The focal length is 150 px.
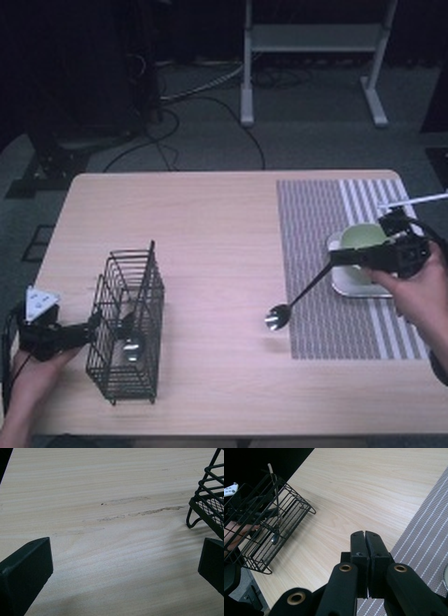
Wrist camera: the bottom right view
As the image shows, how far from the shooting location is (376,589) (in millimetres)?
79

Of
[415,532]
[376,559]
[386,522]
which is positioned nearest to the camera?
[376,559]

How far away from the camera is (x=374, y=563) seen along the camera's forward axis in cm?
7.5

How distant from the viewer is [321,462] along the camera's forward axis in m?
0.54

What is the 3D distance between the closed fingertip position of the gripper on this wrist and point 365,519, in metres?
0.22

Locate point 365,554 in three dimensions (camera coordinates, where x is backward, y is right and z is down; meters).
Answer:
(-0.079, 0.016, 0.012)

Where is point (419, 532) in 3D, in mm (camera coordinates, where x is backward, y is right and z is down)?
(-251, 143, 1)

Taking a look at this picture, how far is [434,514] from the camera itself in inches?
9.85

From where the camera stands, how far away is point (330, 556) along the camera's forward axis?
330 mm

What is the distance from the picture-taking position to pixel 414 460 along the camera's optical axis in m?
0.33

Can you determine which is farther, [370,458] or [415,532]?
[370,458]

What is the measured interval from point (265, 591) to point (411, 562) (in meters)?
0.34

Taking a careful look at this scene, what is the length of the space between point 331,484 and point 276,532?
8.06 inches

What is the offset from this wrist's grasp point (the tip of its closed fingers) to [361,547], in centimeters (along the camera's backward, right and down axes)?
(2.4, -0.3, 0.3)

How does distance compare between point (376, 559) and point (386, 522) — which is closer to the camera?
point (376, 559)

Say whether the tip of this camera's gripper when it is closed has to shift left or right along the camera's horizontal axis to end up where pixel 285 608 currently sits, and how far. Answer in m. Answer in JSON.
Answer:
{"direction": "left", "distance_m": 0.035}

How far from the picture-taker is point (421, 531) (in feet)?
0.82

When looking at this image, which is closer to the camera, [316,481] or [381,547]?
[381,547]

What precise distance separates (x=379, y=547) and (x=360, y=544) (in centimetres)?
1.2

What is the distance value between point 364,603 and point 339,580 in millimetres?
214

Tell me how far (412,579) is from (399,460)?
0.37 m

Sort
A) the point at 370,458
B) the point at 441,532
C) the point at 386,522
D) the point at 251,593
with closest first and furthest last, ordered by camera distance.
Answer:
the point at 441,532, the point at 386,522, the point at 370,458, the point at 251,593

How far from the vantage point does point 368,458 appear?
41.3cm

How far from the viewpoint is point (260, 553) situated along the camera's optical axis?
0.46 m

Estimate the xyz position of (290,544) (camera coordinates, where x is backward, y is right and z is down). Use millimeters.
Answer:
(-418, -120, 35)

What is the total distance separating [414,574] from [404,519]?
237 millimetres

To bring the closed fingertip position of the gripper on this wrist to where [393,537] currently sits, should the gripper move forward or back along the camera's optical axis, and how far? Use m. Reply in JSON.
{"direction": "forward", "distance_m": 0.160}
